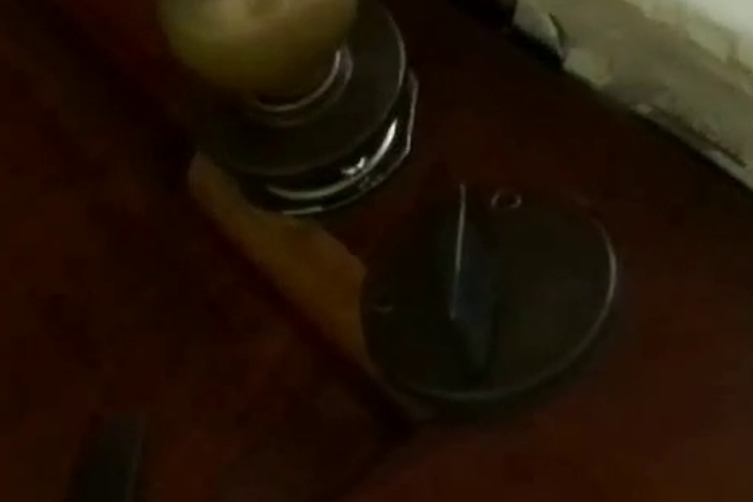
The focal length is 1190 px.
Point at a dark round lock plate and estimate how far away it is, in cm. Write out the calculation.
Location: (492, 280)
Opposite edges: (364, 302), (614, 302)
Span in pixels = 614 - 364 = 250 px
Real span ≈ 6.2 cm
Distance from the camera = focal length * real span / span in pixels = 1190 * 6.2 / 250 = 29.5 cm
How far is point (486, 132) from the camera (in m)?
0.330
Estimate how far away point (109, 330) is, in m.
0.368
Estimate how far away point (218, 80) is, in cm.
30.7
